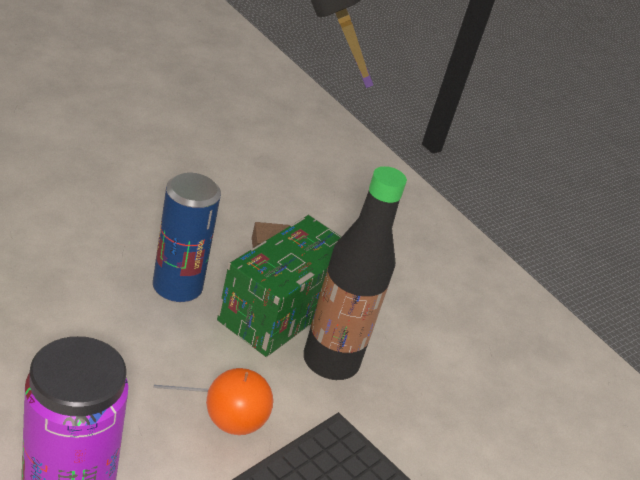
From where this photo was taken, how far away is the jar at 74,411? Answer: 0.688m.
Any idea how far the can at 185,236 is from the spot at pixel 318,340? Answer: 0.164m.
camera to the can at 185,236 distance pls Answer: 0.935m.
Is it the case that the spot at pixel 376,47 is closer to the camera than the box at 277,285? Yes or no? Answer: No.
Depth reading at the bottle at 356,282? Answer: 0.879m.
